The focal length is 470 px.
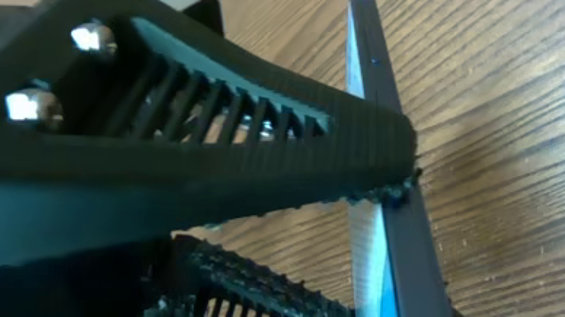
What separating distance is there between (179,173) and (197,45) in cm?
3.3

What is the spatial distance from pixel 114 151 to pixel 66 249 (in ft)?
0.06

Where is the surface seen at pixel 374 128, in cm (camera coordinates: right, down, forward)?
(1.7, -0.5, 8.5)

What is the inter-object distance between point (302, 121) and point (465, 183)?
171mm

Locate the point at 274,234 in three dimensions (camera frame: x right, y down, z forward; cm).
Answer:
(-0.5, 5.2, 32.1)

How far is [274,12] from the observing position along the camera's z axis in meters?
0.37

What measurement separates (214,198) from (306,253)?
0.23 meters

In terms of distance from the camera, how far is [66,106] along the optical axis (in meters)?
0.08

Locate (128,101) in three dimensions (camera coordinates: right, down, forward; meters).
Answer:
(-0.028, -0.011, 0.088)

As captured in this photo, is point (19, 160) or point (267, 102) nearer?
point (19, 160)

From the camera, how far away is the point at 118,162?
0.07 m

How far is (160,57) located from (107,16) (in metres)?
0.01

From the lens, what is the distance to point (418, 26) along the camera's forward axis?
0.27 meters

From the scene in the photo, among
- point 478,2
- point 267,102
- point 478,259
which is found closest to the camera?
point 267,102

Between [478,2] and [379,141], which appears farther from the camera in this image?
[478,2]

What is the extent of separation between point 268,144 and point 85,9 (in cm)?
4.5

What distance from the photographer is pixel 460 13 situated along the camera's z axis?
0.25 meters

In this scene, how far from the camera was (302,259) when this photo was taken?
0.983 ft

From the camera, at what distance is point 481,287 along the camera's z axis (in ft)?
0.71

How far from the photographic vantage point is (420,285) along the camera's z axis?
2.89 inches

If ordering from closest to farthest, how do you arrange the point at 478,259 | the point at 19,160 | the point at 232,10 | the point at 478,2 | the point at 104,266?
the point at 19,160
the point at 104,266
the point at 478,259
the point at 478,2
the point at 232,10

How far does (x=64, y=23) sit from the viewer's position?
8.7 centimetres

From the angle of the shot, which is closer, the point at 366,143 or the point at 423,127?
the point at 366,143
